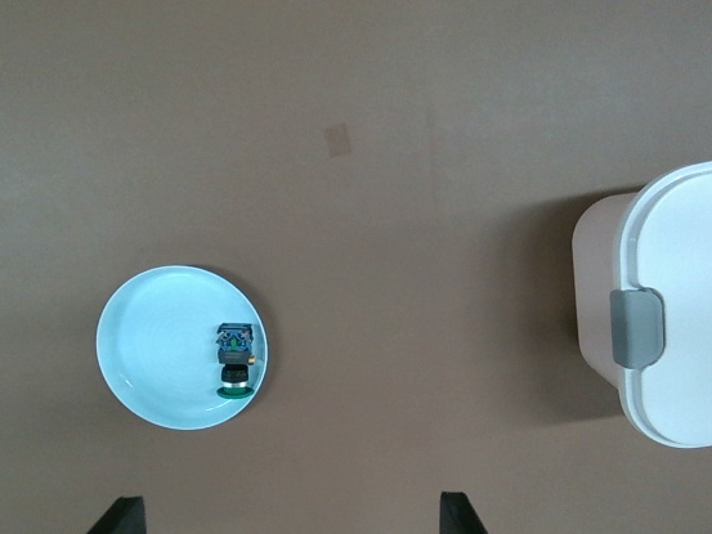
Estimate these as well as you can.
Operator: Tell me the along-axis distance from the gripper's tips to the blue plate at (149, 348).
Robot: 39.1 cm
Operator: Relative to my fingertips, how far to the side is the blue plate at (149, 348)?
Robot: Left by 18.8 cm
